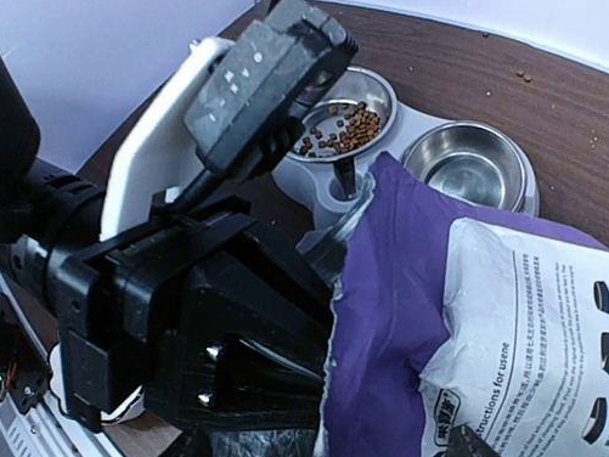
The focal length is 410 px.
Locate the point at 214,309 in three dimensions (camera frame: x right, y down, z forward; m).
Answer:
(-0.026, 0.023, 0.114)

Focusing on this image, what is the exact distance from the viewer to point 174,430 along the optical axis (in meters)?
0.343

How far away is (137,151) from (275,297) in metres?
0.060

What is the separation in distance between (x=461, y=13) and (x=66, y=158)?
0.672 m

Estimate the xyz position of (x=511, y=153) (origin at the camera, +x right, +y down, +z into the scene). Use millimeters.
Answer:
(191, -69, 344)

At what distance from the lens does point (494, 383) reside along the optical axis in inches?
4.81

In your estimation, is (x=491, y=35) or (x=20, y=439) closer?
(x=20, y=439)

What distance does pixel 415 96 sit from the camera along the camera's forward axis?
1.581ft

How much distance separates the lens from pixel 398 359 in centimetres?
12.3

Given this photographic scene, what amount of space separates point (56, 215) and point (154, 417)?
0.291m

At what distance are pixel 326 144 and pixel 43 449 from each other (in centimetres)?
47.5

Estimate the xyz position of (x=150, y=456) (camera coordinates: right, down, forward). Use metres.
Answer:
(-0.149, 0.216, 0.334)

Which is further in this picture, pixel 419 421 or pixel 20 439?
pixel 20 439

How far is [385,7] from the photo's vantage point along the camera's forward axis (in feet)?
2.014

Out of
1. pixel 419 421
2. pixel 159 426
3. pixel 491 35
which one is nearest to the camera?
pixel 419 421

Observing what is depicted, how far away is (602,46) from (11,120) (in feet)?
2.092

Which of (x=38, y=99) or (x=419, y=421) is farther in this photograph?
(x=38, y=99)

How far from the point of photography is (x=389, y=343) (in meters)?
0.120

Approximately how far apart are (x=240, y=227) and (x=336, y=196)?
0.235 m

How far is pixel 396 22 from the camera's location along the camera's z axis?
58.2cm

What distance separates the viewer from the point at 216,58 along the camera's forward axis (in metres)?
0.105

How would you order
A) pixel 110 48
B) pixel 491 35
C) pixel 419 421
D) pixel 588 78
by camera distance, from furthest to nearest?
pixel 110 48, pixel 491 35, pixel 588 78, pixel 419 421

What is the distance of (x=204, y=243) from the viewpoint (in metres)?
0.127
